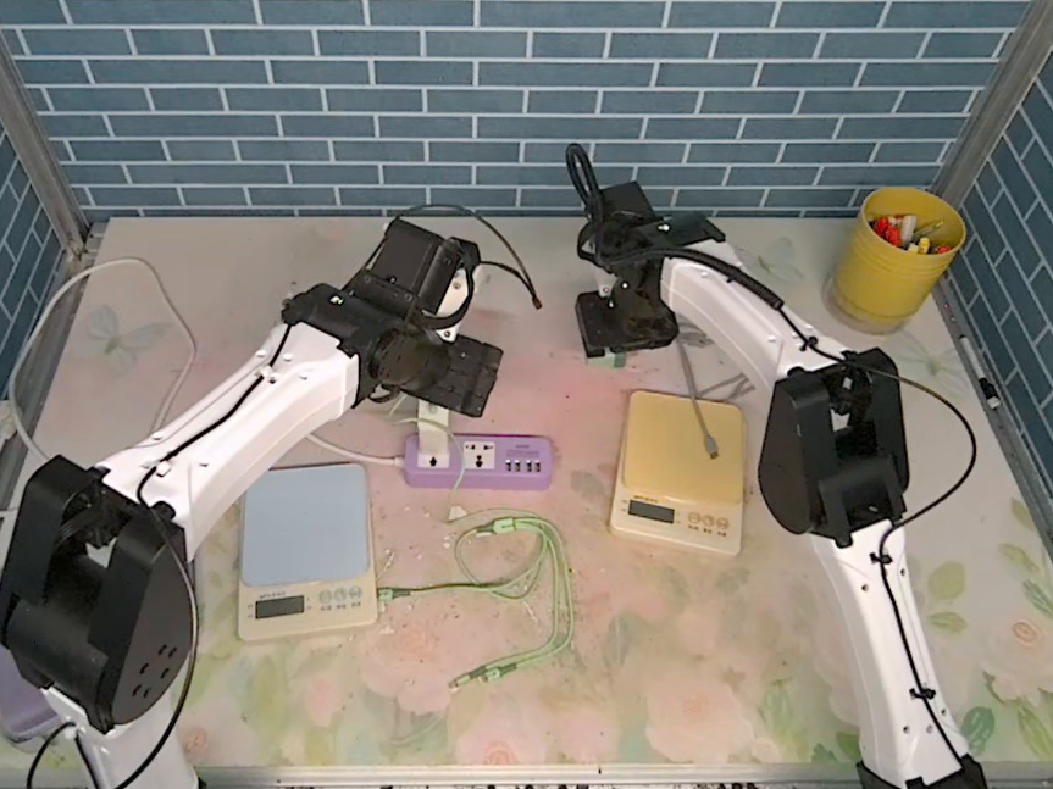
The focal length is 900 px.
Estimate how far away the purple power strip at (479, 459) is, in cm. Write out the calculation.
Edge pixels: (403, 459), (555, 459)
Actual size ≈ 16.5 cm
Size in the image = 555 - 403 = 152 px
Depth = focal length * actual size / size in the image = 900 * 16.5 / 152 = 97.7 cm
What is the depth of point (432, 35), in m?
1.05
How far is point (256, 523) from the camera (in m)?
0.93
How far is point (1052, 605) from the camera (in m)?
0.91
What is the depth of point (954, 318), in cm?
121.2
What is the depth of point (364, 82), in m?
1.09
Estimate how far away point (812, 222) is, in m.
1.27
